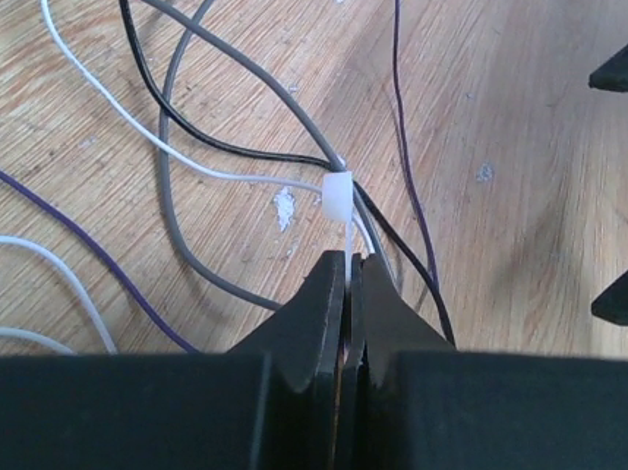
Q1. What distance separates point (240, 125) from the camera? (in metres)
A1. Estimated at 0.205 m.

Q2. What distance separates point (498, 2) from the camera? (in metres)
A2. Estimated at 0.352 m.

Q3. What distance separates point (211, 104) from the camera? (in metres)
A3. Estimated at 0.202 m.

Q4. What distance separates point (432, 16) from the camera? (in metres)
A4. Estimated at 0.303 m.

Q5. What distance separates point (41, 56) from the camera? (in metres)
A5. Estimated at 0.177 m.

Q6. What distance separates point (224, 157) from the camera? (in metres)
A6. Estimated at 0.196 m.

